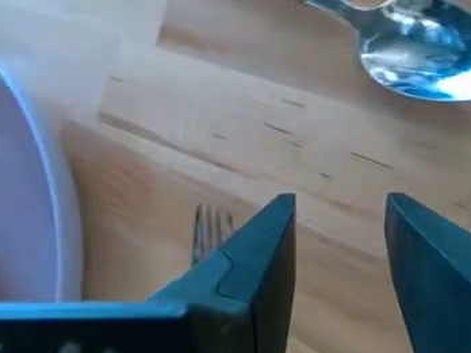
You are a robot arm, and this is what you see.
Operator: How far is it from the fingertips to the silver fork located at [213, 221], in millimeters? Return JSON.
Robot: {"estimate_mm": 119}
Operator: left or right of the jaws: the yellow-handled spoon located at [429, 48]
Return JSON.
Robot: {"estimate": "right"}
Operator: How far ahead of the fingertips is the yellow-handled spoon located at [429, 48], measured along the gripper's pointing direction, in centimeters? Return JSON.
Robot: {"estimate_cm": 8.4}
